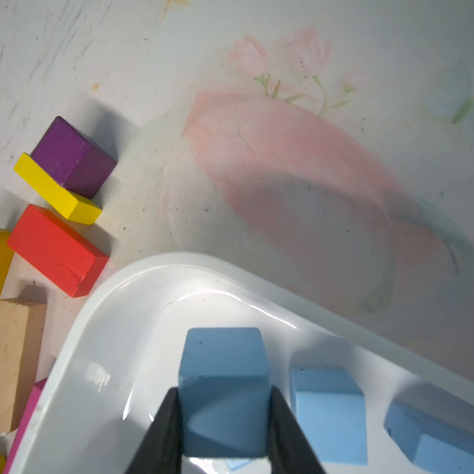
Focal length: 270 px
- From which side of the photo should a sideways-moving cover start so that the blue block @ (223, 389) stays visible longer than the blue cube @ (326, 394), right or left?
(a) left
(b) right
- (b)
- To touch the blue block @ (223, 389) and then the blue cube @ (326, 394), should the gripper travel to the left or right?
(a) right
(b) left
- (a)
